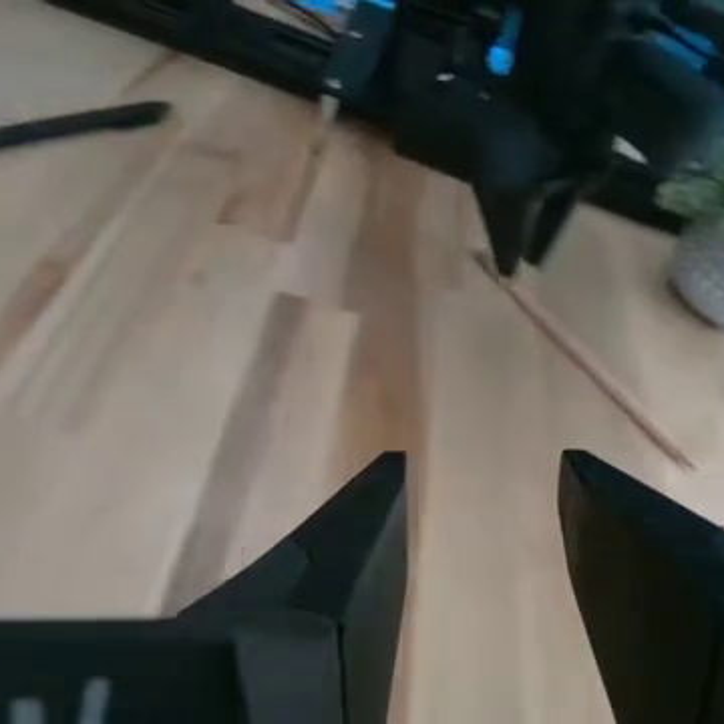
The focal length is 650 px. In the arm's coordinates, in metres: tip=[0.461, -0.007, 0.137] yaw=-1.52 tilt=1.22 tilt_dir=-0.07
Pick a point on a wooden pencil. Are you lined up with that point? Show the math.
Wooden pencil: pixel (588, 369)
Going straight down, the gripper lands: below the picture
Error right in the picture ≈ 0.128 m
Error up in the picture ≈ 0.210 m
Picture right, in the arm's axes = (cos(yaw), sin(yaw)) = (cos(-1.52), sin(-1.52)) = (0.051, -0.999)
Picture up, in the arm's axes = (-sin(yaw), cos(yaw)) = (0.999, 0.051)
Move = error right × picture right + error up × picture up = 0.128 × (0.051, -0.999) + 0.210 × (0.999, 0.051) = (0.216, -0.117) m
Target = tip + move = (0.461, -0.007) + (0.216, -0.117) = (0.677, -0.124) m
Distance to move = √(0.216² + (-0.117)²) = 0.246 m
Lined up (within 0.02 m)? 0.246 ≥ 0.02, so no
